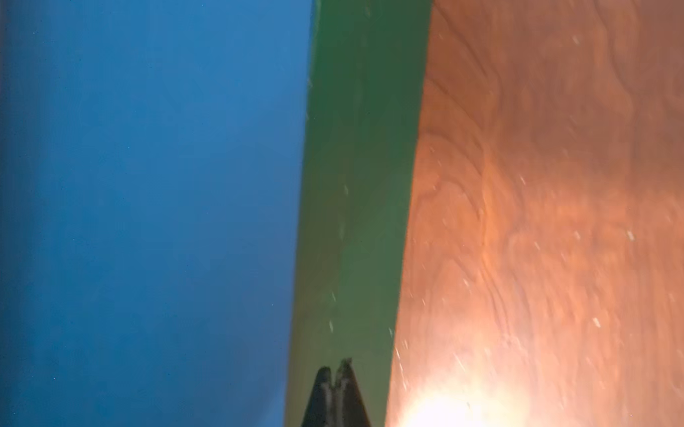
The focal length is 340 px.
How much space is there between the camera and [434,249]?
209 mm

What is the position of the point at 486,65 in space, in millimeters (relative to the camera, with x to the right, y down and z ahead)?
(83, -80, 190)

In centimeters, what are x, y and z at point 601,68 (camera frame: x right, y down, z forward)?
(12.8, -6.7, 16.3)

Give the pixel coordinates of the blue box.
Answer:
[134,162]

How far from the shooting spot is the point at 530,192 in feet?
0.59

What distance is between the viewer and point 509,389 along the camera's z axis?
7.48 inches

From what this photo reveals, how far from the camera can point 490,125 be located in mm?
190

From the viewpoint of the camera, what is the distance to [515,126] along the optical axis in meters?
0.18

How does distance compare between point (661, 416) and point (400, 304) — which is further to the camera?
point (400, 304)

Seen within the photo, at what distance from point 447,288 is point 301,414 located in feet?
0.38

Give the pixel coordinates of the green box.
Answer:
(362,109)

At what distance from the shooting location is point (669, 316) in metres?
0.15

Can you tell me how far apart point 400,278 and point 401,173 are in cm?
6.5

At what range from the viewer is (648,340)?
6.25 inches

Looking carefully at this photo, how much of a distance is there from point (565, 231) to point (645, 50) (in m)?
0.09

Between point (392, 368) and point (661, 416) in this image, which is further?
point (392, 368)

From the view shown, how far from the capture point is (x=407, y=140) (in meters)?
0.20

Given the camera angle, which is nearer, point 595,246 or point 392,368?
point 595,246

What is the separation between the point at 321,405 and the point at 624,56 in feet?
0.64
